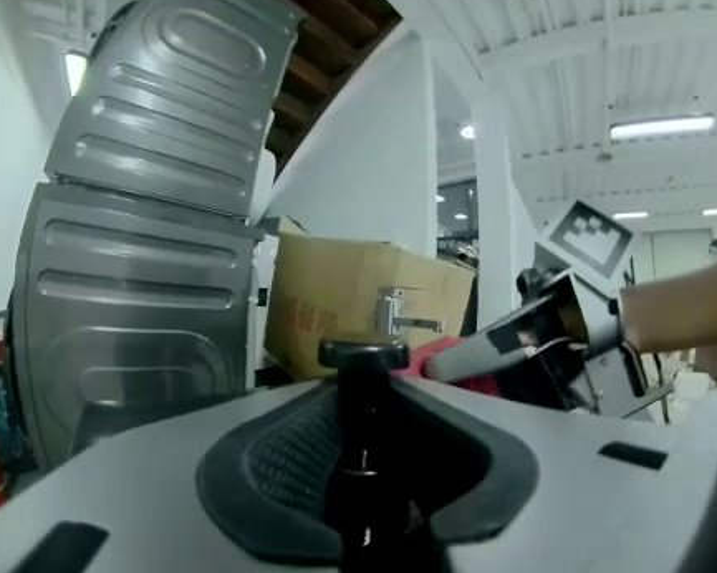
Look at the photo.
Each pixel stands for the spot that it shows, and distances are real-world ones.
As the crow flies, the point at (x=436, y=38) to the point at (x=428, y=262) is 166 cm.
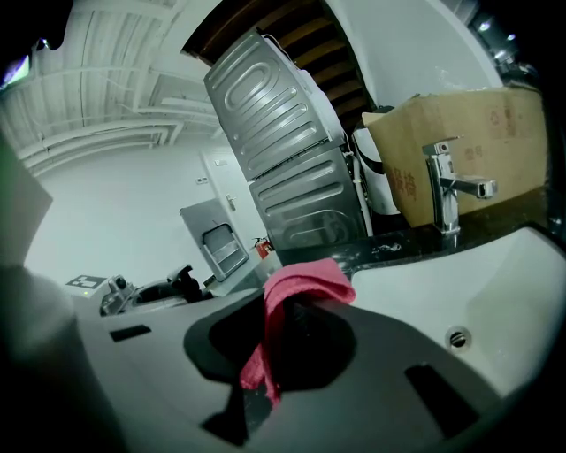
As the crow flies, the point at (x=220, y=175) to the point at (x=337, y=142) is 235 cm.
